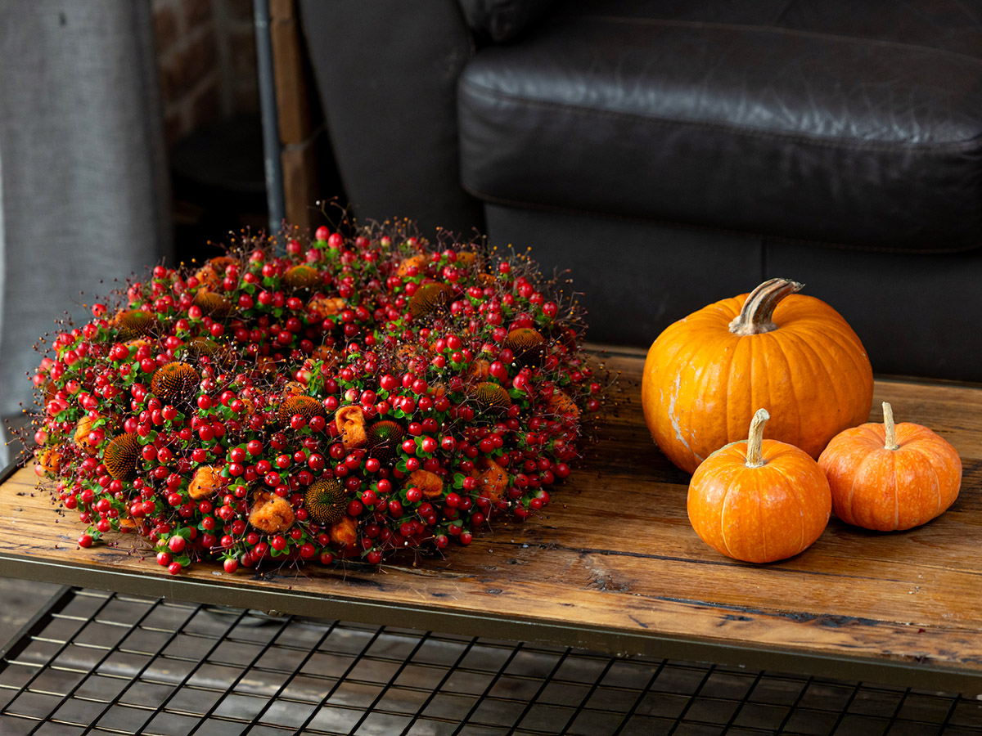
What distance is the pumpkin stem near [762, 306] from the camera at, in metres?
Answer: 1.066 m.
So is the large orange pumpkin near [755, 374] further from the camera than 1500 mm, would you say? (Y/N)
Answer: N.
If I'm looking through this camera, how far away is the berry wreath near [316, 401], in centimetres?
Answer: 100.6 cm.
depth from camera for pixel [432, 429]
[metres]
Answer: 1.004 m.
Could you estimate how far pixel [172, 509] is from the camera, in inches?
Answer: 39.5 in.
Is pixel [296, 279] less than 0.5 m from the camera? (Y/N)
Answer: N.
